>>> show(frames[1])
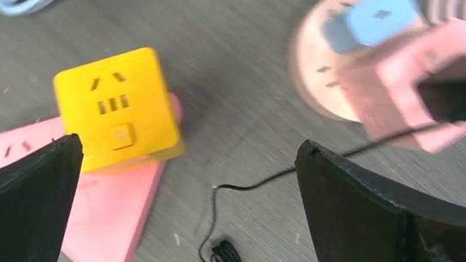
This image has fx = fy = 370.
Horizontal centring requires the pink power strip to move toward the right.
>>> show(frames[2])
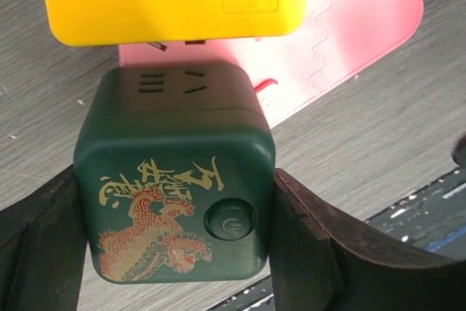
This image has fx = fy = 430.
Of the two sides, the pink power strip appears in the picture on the right.
